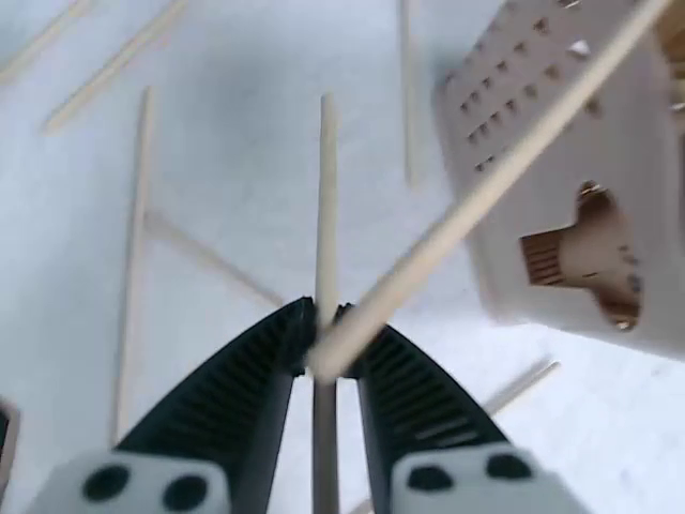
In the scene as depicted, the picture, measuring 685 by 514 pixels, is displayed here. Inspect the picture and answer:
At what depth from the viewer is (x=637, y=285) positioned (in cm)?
14.5

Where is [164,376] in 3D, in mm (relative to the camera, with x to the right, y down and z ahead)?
(-100, 63, 258)

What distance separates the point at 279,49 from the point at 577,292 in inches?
8.03

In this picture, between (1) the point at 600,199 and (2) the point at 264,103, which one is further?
(2) the point at 264,103

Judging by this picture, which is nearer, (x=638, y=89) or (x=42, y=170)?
(x=638, y=89)

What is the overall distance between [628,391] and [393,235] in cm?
16.2

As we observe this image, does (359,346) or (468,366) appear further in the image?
(468,366)

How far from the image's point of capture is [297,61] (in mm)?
275

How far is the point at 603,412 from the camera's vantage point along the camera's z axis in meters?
0.275

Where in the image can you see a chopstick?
(495, 189)

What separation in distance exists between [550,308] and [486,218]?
0.207 feet

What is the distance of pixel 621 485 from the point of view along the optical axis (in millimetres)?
273

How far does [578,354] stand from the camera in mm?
277

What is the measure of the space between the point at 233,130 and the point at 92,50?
8.8 cm

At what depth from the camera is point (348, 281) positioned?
270 mm

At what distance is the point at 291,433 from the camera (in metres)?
0.261

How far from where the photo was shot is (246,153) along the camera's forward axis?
0.885ft

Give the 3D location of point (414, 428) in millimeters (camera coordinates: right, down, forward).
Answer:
(11, 32, 89)
